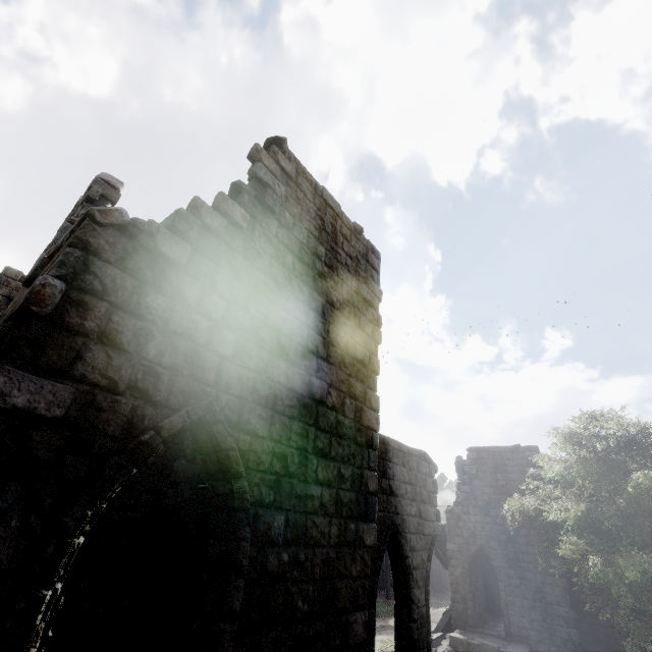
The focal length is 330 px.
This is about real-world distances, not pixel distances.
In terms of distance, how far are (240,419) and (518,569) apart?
872 inches

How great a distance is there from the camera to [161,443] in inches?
141

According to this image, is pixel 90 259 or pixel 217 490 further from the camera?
pixel 217 490

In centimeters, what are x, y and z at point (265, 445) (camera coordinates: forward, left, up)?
(455, 85, -167)

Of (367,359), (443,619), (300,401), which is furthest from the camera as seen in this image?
(443,619)

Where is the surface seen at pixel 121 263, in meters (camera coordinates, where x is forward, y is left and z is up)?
(3.62, 2.27, 0.70)

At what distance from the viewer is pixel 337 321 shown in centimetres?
677

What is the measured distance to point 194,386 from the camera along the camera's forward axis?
155 inches

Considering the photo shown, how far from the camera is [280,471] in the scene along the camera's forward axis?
15.3ft

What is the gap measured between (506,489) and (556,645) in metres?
7.02

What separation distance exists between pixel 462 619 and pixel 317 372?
21.9 m

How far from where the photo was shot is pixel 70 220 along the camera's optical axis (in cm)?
675

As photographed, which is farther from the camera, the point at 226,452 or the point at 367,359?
the point at 367,359

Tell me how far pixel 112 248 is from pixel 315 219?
431cm

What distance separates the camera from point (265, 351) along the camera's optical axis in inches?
196

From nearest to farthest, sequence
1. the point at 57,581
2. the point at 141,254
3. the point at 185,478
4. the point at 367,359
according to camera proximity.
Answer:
the point at 57,581 → the point at 141,254 → the point at 367,359 → the point at 185,478

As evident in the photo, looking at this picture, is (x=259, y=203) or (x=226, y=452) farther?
(x=259, y=203)

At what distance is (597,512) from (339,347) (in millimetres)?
13359

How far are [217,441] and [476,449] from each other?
22.7m

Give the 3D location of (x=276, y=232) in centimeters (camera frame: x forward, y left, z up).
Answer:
(589, 89, 169)

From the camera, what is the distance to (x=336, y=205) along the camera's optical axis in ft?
26.0

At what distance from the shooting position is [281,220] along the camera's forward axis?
610 cm

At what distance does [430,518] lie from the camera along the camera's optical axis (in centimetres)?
1020
